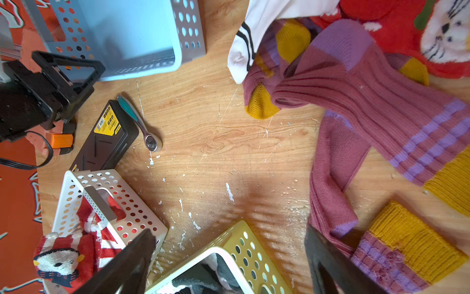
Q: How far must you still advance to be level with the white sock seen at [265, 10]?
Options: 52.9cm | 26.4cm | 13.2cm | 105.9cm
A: 13.2cm
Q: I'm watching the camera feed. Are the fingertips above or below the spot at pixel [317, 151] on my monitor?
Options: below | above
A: below
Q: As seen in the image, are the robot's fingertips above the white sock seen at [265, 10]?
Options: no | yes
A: no
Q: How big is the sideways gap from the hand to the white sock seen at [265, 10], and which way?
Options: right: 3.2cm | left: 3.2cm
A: right: 3.2cm
